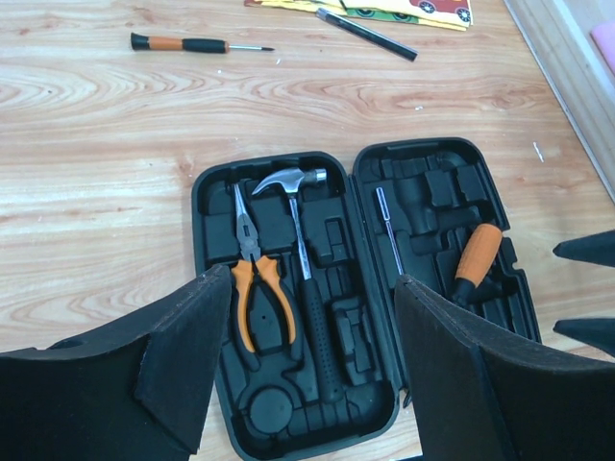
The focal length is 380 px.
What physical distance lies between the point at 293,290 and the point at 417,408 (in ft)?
0.750

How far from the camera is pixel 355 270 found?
0.345 metres

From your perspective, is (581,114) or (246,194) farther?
(581,114)

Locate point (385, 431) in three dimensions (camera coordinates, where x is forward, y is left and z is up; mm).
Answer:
(338, -66, -180)

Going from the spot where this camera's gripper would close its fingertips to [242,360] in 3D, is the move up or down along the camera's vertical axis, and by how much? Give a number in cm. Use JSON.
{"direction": "down", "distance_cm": 8.5}

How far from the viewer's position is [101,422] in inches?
2.46

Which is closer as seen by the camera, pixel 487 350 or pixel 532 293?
pixel 487 350

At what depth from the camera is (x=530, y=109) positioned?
18.01 inches

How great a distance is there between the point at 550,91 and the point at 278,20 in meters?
0.349

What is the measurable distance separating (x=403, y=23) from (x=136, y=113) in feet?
1.065

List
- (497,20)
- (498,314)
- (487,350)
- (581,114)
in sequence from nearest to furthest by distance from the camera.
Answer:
(487,350) < (498,314) < (581,114) < (497,20)

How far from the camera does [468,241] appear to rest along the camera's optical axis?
361 millimetres

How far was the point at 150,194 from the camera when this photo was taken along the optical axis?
34.8 cm

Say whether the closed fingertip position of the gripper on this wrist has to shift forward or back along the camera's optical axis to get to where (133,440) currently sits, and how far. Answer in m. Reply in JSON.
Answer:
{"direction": "back", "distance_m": 0.076}

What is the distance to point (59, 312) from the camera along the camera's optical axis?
1.022ft

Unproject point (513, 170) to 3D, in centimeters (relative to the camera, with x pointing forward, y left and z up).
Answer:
(43.1, -23.2, 7.4)

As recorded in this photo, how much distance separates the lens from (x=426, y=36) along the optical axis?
45.2 cm

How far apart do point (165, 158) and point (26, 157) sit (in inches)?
4.73

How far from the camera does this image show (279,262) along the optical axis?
34.1 cm

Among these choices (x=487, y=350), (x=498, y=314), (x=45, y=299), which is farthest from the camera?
(x=498, y=314)

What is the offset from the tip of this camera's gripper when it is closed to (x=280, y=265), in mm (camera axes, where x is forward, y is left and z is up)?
(194, 30, -10)

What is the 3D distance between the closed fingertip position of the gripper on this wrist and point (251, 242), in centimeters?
19.0

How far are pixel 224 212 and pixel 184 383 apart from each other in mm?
247

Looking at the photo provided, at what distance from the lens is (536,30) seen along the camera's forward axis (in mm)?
464

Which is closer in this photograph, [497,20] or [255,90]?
[255,90]

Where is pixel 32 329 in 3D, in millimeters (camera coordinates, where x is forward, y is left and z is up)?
(305, 232, -79)

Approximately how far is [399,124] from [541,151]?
0.181 m
